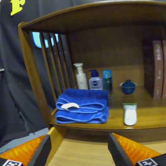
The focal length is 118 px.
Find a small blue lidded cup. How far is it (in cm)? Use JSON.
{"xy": [128, 87], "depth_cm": 47.6}
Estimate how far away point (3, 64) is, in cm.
104.0
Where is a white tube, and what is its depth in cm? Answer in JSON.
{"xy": [130, 114], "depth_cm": 34.6}
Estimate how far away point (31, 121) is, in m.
1.26
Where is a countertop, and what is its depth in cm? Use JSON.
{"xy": [159, 114], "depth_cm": 32.6}
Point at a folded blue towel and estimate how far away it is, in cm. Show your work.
Location: (82, 106)
Endpoints: (56, 99), (107, 102)
Apparent size = sqrt((107 - 56)^2 + (102 - 99)^2) = 51 px
True size: about 17.0 cm
Depth = focal length * true size / apparent size = 118 * 17.0 / 51 = 39.3 cm
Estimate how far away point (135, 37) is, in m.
0.47
